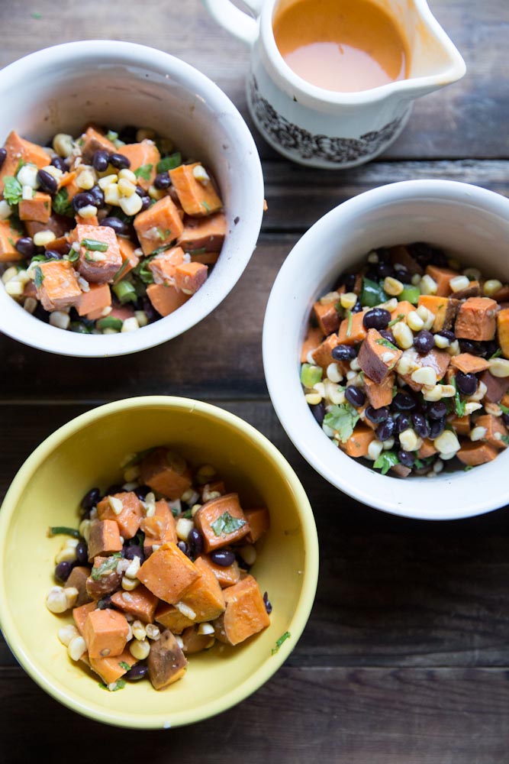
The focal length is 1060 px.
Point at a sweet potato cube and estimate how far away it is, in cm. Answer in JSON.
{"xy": [242, 613], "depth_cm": 42.8}
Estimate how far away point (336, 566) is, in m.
0.48
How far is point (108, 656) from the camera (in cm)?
42.6
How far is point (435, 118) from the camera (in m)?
0.49
